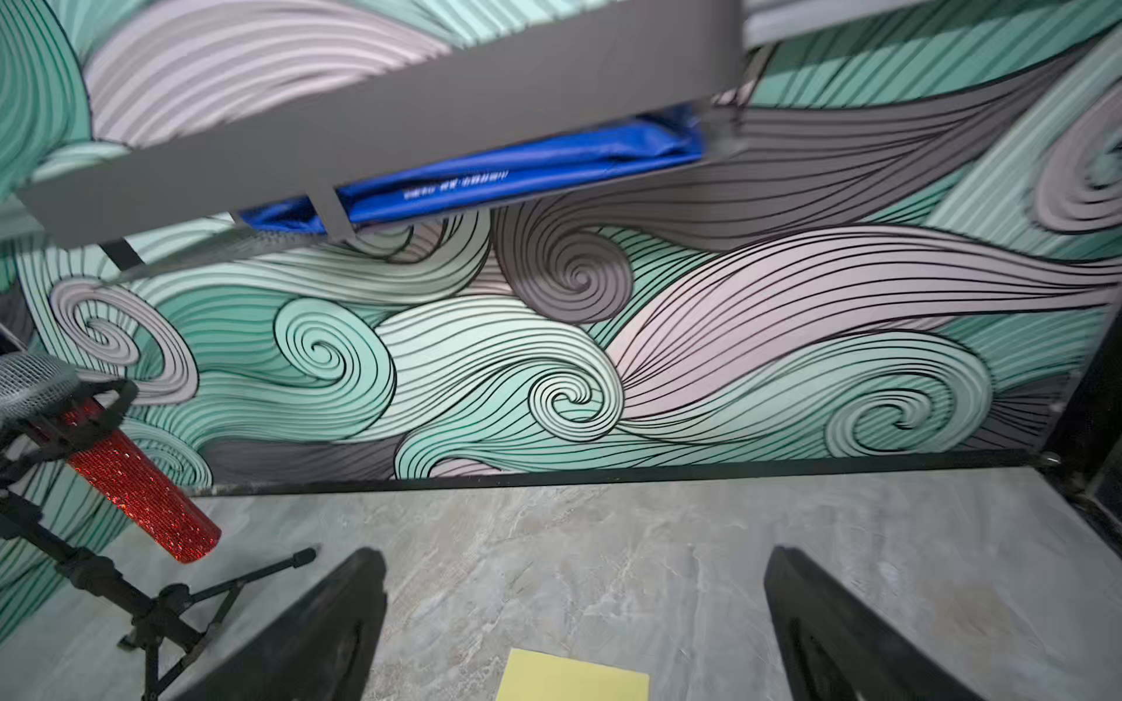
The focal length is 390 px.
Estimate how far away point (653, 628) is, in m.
0.326
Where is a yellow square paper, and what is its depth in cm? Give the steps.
Location: (539, 677)
Edge pixels: (504, 674), (646, 674)
Size in the image = 646 − 504 = 142 px
Real size ≈ 11.5 cm
Distance = focal length × real size / size in the image = 390 × 11.5 / 142 = 31.6 cm
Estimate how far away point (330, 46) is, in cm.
30.4
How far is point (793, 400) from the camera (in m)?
0.436
